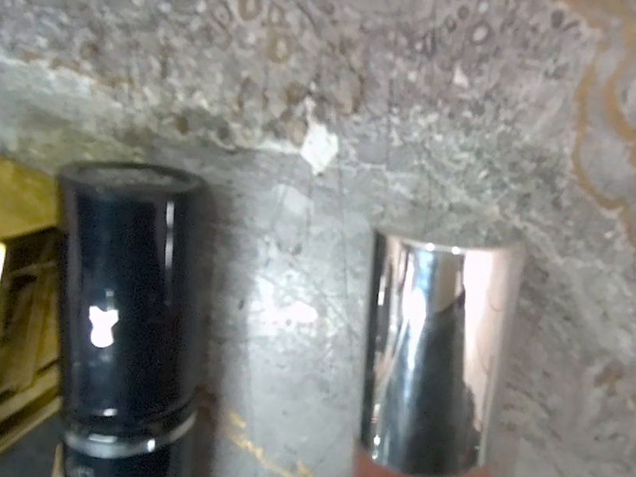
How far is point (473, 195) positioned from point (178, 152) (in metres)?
0.05

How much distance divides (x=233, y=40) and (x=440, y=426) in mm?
65

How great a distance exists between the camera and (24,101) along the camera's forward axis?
0.340ft

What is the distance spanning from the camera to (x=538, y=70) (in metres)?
0.07

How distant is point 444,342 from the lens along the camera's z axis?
2.80 inches

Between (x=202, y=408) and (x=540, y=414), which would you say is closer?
(x=540, y=414)

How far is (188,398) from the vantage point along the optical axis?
0.318 feet

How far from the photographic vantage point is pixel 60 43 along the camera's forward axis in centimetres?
9.9

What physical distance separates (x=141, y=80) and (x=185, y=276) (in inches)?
1.23

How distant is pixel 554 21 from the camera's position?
0.238 ft

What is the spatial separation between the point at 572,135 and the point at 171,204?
0.202 feet

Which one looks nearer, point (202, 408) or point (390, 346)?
point (390, 346)

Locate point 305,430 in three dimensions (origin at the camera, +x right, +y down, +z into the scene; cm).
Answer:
(-0.2, 3.4, 10.1)

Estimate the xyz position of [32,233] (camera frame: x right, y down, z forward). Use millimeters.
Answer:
(-41, 0, 90)

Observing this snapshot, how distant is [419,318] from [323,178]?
0.03 meters

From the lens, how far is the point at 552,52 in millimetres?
73

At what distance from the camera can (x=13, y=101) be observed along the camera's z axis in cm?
10.4

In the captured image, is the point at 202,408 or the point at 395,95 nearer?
the point at 395,95

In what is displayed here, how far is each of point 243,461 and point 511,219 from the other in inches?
2.71

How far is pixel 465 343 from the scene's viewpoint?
0.07 m

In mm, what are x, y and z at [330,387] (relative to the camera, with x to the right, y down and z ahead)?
(3, 26, 98)
